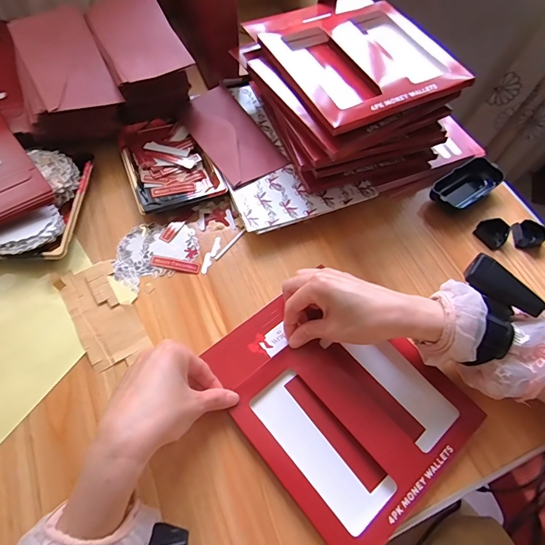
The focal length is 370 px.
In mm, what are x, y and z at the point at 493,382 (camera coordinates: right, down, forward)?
(203, 101, 344)

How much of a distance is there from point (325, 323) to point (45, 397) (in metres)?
0.28

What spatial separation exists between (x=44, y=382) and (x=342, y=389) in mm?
301

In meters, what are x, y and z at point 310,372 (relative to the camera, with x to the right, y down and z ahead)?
(0.040, 0.104, 0.389)

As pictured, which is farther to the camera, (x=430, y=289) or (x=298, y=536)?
(x=430, y=289)

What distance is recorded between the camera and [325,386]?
382 millimetres

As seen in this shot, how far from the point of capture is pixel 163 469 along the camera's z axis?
0.35 m

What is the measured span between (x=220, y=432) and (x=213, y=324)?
0.367 ft

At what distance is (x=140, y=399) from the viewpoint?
279mm

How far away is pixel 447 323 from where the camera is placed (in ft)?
1.10

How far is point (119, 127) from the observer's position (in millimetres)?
514

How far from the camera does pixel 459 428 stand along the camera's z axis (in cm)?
36.9

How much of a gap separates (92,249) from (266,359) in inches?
9.86

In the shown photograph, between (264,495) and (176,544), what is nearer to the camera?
(176,544)

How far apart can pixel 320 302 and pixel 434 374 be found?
149 mm

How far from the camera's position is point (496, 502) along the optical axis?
0.67m

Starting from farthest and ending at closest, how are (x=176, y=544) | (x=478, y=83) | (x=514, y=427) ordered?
(x=478, y=83), (x=514, y=427), (x=176, y=544)

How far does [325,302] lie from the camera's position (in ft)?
1.17

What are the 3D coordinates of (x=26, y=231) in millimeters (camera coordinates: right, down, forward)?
(-278, -47, 424)

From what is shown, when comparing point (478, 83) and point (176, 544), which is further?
point (478, 83)

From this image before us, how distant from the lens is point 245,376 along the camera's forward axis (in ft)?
1.27

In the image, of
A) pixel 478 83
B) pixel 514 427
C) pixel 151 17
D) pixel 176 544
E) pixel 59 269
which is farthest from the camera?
pixel 478 83

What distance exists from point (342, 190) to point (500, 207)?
0.23 metres
